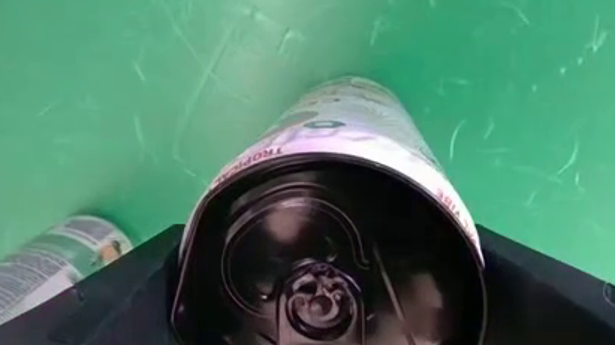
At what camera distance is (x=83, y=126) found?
0.25 meters

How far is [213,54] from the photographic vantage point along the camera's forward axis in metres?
0.23

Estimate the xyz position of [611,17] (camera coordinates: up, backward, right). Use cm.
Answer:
(6.5, -20.5, 12.7)

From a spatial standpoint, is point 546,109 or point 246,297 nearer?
point 246,297

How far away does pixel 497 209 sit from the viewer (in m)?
0.23

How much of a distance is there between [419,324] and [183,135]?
0.18 meters

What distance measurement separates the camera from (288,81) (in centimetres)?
22.9

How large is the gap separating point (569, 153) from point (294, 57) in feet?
0.43

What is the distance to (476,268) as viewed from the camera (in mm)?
85

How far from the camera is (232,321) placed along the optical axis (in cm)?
9.1

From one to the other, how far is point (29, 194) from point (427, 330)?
24.6cm

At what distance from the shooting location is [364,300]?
0.286 feet

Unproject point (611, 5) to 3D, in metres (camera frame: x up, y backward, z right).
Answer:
(0.070, -0.204, 0.126)

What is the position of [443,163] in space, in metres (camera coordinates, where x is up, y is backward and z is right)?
(0.004, -0.230, 0.064)

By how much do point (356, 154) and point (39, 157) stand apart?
22.9cm

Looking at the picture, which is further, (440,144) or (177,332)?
(440,144)

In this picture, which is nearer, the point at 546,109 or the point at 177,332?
the point at 177,332

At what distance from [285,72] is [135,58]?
0.244ft

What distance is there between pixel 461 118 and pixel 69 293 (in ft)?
0.62

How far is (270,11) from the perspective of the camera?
0.22 m

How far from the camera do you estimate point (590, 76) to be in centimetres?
21.3
